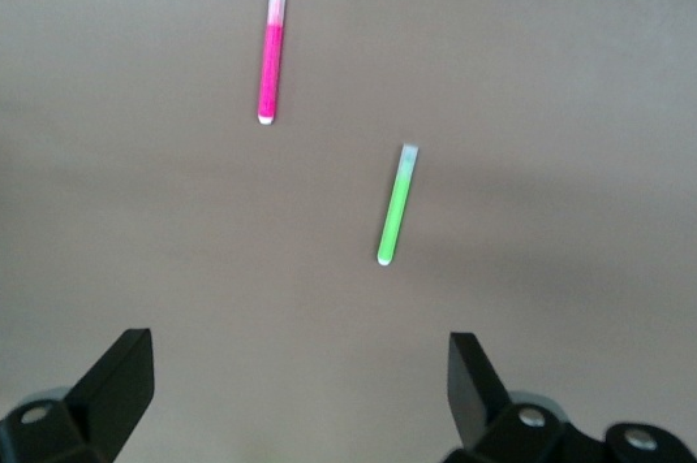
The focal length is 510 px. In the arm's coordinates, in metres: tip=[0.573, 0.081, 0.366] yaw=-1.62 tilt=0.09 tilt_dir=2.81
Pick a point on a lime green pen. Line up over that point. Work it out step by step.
Lime green pen: at (409, 150)
Where the gripper would land: (334, 148)
Gap right in the picture ≈ 0.078 m
Gap up in the picture ≈ -0.002 m
Picture right, in the arm's axes = (cos(yaw), sin(yaw)) = (cos(-1.62), sin(-1.62)) = (-0.049, -0.999)
Picture up, in the arm's axes = (-sin(yaw), cos(yaw)) = (0.999, -0.049)
Move = gap right × picture right + gap up × picture up = 0.078 × (-0.049, -0.999) + (-0.002) × (0.999, -0.049) = (-0.006, -0.078) m
Target = tip + move = (0.573, 0.081) + (-0.006, -0.078) = (0.567, 0.003) m
Length of the move = √((-0.006)² + (-0.078)²) = 0.078 m
Lined up before moving (within 0.02 m)? 0.078 ≥ 0.02, so no
